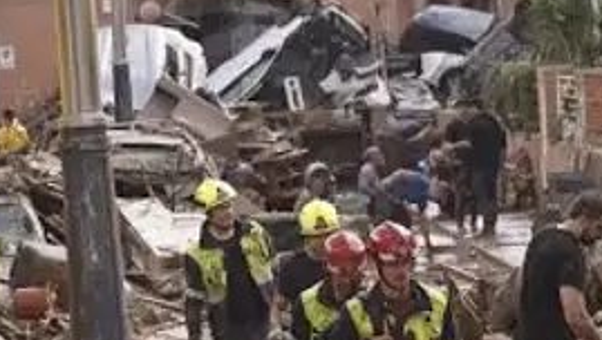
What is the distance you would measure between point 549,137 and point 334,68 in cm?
1132

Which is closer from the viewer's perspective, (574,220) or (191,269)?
(574,220)

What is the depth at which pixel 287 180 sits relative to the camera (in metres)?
32.4

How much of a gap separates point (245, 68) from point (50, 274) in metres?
25.0

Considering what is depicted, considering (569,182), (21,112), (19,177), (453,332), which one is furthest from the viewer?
(21,112)

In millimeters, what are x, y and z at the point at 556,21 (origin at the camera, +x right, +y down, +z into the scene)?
(3716, -2169, 38526)

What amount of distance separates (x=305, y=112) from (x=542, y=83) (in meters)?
5.80

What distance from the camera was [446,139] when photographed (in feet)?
105

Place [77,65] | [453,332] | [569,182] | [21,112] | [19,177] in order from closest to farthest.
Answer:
[453,332] < [77,65] < [19,177] < [569,182] < [21,112]

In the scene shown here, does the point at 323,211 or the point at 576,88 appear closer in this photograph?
the point at 323,211

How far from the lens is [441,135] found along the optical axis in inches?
1331

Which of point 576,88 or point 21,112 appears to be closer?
point 576,88

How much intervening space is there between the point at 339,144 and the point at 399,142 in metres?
1.78

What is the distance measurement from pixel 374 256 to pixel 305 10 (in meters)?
37.3

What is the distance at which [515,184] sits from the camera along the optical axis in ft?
111

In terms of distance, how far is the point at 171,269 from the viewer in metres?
22.3

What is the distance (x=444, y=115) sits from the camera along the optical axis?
36.5m

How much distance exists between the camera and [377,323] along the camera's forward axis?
433 inches

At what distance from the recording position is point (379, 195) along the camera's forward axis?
26817 mm

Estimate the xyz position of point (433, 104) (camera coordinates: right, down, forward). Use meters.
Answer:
(2.05, -1.02, 41.07)

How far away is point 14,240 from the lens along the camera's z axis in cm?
2073

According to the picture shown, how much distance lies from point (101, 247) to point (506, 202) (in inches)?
833

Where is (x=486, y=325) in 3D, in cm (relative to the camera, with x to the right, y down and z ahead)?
(116, 98, 1658)
